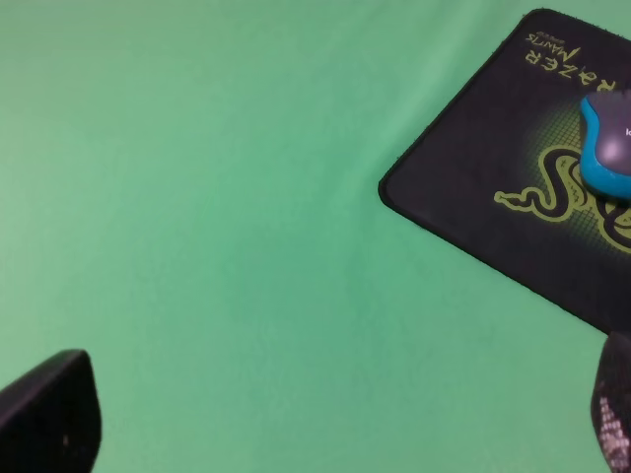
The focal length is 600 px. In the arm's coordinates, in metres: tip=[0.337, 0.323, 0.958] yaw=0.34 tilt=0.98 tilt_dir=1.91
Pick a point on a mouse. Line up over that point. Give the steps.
Mouse: pixel (605, 110)
Going straight down, the gripper lands: below the image
Gap right in the image ≈ 0.196 m
Gap up in the image ≈ 0.258 m
Image right, in the arm's axes = (cos(yaw), sin(yaw)) = (cos(0.34), sin(0.34)) = (0.943, 0.333)
Image up, in the arm's axes = (-sin(yaw), cos(yaw)) = (-0.333, 0.943)
Move = gap right × image right + gap up × image up = 0.196 × (0.943, 0.333) + 0.258 × (-0.333, 0.943) = (0.099, 0.309) m
Target = tip + move = (0.337, 0.323) + (0.099, 0.309) = (0.436, 0.632) m
Distance to move = √(0.099² + 0.309²) = 0.324 m
Lined up before moving (within 0.02 m)? 0.324 ≥ 0.02, so no
